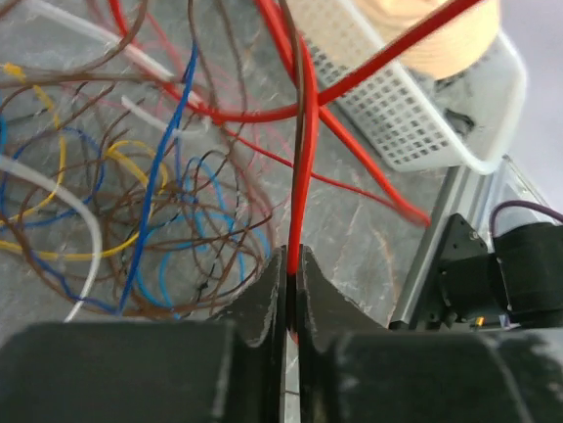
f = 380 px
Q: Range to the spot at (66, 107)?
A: 26.9cm.
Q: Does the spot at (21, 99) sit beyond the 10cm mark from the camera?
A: Yes.
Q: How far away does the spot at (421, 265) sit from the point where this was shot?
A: 40.6cm.
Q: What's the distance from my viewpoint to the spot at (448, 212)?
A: 46.4cm.
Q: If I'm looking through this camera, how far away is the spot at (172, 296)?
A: 26.7cm.
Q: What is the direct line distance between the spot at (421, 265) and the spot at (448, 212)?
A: 9.8cm.
